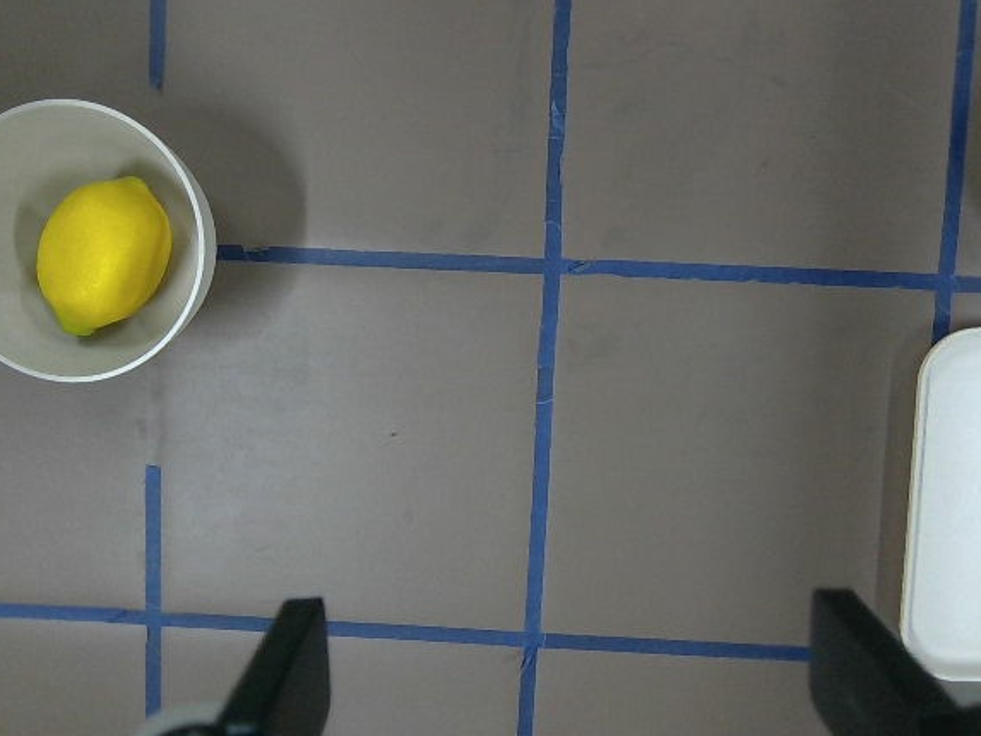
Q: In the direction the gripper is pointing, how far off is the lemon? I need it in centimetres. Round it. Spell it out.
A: Twenty-eight centimetres
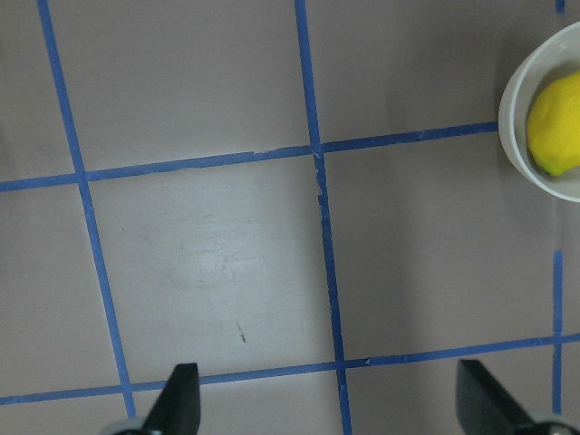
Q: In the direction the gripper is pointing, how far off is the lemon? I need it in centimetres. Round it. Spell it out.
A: Twenty-two centimetres
